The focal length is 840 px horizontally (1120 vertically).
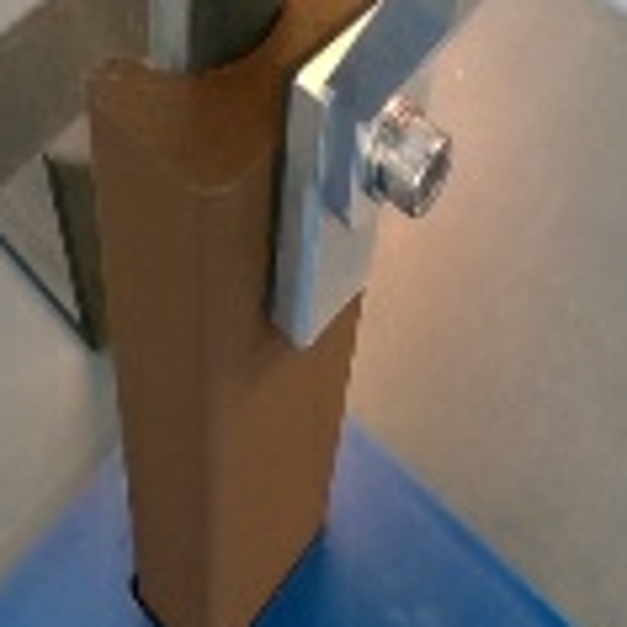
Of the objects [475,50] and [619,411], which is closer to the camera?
[619,411]

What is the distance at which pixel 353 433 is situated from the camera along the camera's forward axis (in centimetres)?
24.6

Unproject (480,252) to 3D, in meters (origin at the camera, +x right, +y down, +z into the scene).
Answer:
(0.066, -0.018, 0.346)

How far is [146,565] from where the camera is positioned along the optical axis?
201 mm

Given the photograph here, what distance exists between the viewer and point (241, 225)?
5.23 inches

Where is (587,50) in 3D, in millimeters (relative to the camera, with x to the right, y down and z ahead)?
(123, -89, 404)

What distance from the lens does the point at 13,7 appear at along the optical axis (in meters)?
0.411

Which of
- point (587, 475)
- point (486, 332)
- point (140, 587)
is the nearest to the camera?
point (140, 587)

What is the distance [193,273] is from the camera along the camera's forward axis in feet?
0.437

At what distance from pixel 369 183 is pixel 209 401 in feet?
0.146

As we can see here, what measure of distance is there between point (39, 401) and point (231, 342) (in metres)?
0.183

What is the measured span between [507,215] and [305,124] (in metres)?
0.244

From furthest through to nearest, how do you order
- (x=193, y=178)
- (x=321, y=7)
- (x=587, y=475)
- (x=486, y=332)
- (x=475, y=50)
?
(x=475, y=50) → (x=486, y=332) → (x=587, y=475) → (x=321, y=7) → (x=193, y=178)

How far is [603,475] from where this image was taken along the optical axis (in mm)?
300

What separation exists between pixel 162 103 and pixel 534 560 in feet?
0.655

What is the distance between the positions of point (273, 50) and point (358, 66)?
0.027 meters

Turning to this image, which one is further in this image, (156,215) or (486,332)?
(486,332)

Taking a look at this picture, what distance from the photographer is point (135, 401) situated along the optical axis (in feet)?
0.545

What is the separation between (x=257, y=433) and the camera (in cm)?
17.0

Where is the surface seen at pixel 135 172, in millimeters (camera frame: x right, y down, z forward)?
(-28, -17, 132)

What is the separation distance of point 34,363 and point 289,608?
14.5 centimetres

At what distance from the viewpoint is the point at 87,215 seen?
0.911 ft
